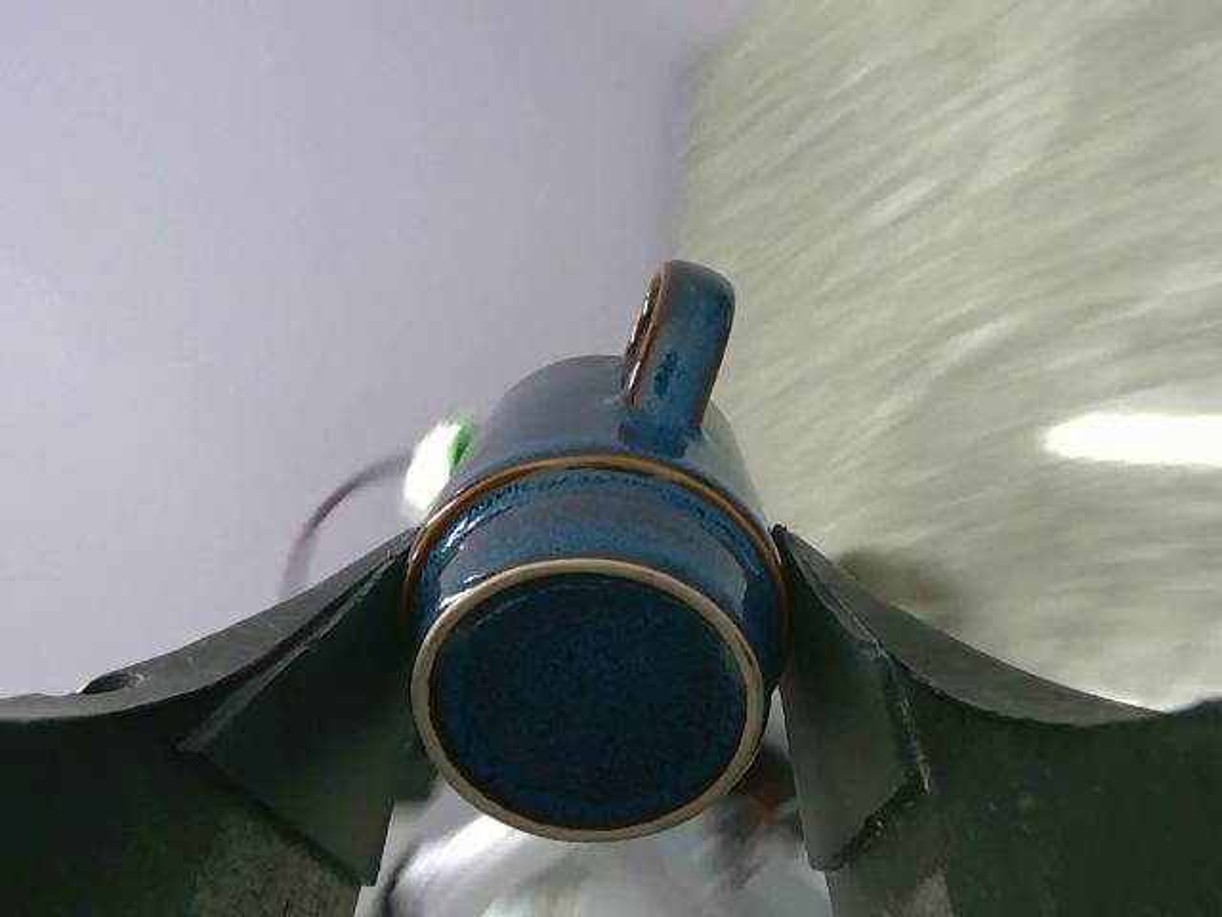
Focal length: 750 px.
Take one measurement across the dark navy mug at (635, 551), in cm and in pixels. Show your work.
True span ≈ 5.7 cm
Edge pixels: (405, 592), (766, 529)
Span in pixels = √((766 - 405)² + (592 - 529)²) = 366 px
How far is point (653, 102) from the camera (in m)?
0.910
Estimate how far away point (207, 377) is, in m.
0.710
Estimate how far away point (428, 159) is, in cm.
79.5
